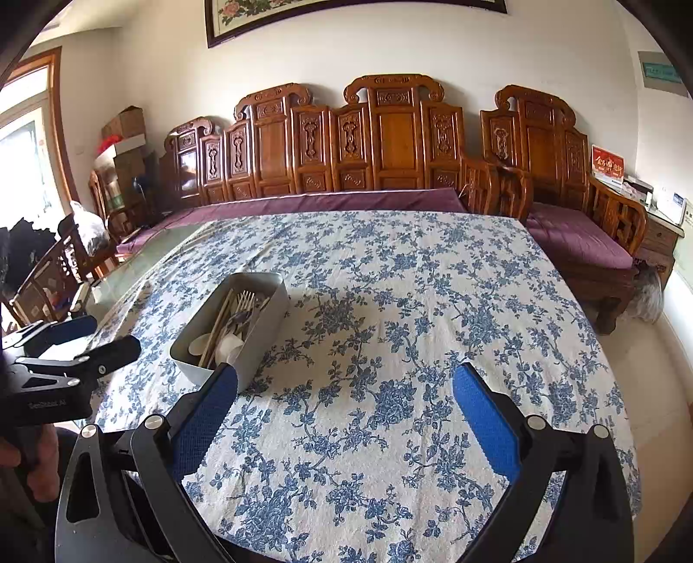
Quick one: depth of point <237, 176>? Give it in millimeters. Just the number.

1456

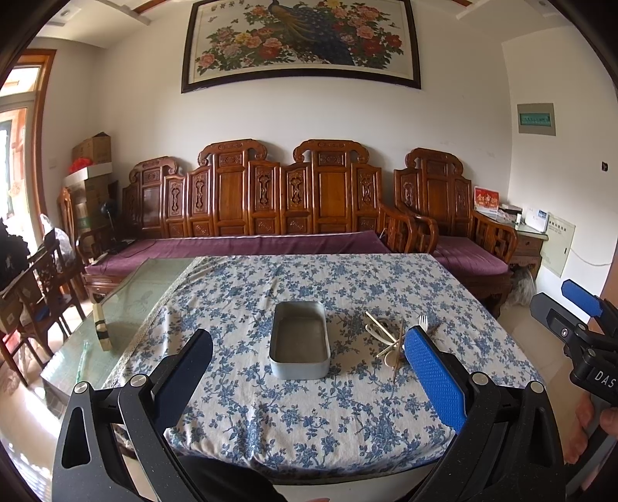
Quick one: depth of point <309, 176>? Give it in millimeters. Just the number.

1533

